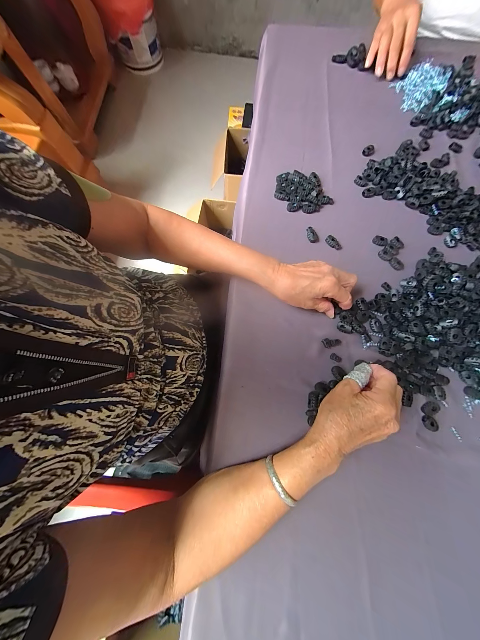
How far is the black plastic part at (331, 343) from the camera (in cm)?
33.1
